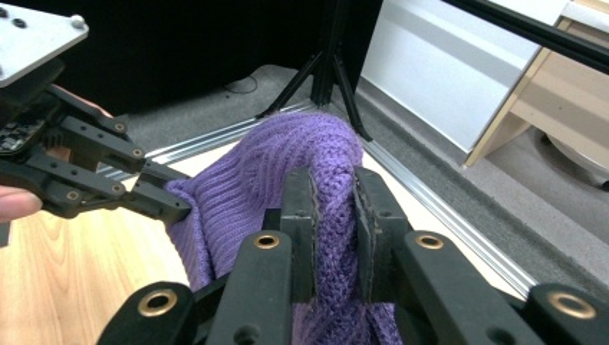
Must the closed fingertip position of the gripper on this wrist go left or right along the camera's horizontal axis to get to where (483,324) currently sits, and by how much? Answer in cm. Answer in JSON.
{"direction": "right", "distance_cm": 1.9}

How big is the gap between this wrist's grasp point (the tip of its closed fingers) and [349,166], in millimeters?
14

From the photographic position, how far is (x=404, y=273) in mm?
72

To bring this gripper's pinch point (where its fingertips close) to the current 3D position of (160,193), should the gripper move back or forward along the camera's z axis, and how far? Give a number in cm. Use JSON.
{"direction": "forward", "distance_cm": 8.8}

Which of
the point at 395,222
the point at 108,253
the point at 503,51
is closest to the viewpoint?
the point at 395,222

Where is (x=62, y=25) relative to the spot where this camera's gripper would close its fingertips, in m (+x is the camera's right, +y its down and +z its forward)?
(-0.126, -0.080, 0.038)

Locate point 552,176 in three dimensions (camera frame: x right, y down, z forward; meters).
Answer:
(1.128, 0.013, 1.400)

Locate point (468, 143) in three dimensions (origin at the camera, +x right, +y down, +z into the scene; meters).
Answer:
(0.723, -0.132, 1.354)

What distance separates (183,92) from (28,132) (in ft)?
4.922

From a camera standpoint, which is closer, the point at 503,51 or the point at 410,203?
the point at 410,203

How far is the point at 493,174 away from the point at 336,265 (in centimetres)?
153.8

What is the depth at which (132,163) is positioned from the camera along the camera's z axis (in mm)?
208

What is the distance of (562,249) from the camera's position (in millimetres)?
1137

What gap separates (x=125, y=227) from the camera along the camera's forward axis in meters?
0.414

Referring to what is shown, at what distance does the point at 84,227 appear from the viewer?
40.7cm

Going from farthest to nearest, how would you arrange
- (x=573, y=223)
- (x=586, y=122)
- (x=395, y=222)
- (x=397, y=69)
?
(x=397, y=69)
(x=573, y=223)
(x=586, y=122)
(x=395, y=222)

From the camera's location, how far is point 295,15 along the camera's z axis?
62.40 inches

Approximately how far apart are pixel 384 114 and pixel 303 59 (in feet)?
1.756

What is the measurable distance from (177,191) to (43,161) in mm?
73

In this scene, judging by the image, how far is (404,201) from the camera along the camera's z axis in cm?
48.8

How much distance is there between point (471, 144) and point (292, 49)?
1.027 metres

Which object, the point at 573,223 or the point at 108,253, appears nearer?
the point at 108,253

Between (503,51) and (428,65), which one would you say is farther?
(428,65)

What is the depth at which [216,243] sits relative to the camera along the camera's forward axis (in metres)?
0.183

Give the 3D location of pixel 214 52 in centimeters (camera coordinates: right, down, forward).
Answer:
(-42.7, -58.3, 149.9)

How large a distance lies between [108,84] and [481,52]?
1489 mm

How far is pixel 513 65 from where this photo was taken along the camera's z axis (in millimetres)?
1094
